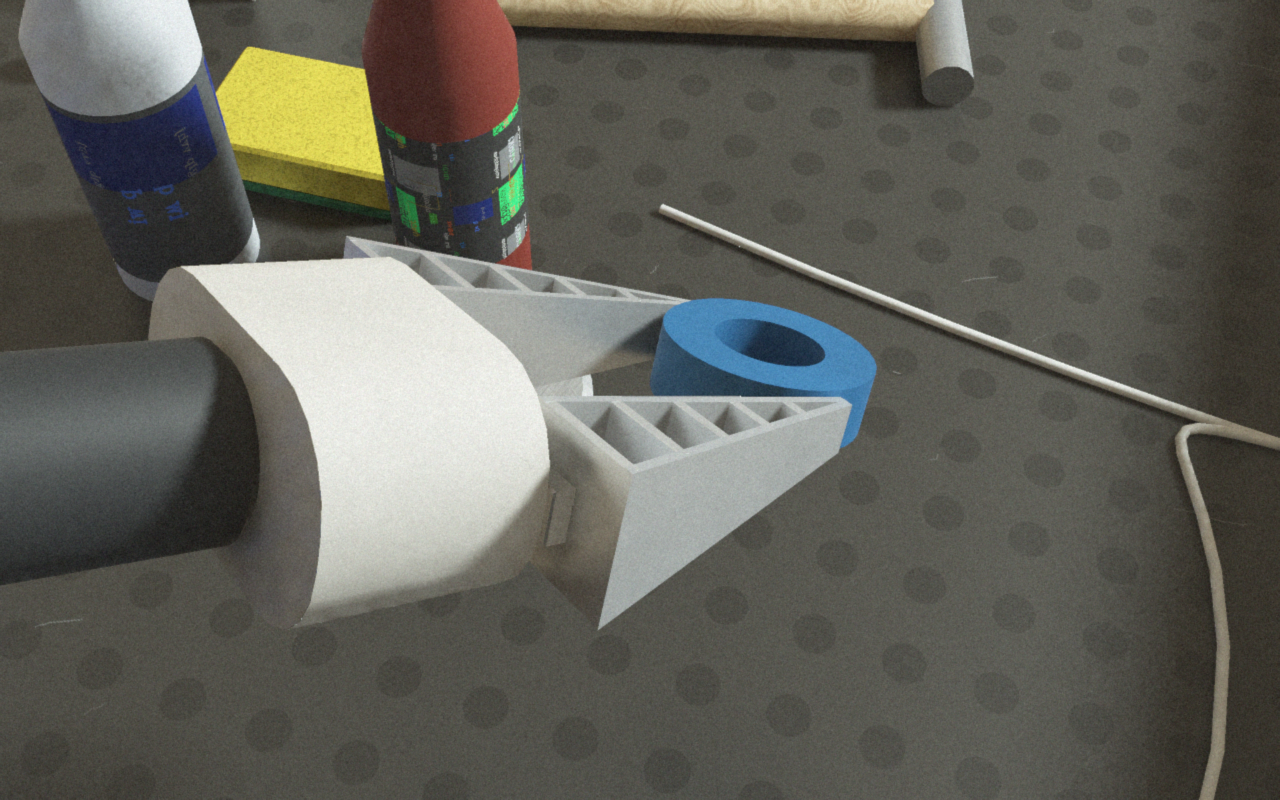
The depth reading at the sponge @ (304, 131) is 65.5 cm.
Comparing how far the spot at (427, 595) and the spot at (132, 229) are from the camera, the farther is the spot at (132, 229).
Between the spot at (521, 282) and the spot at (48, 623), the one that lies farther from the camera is the spot at (48, 623).
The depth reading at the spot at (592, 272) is 64.4 cm.
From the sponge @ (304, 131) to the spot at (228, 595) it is 23.7 cm.
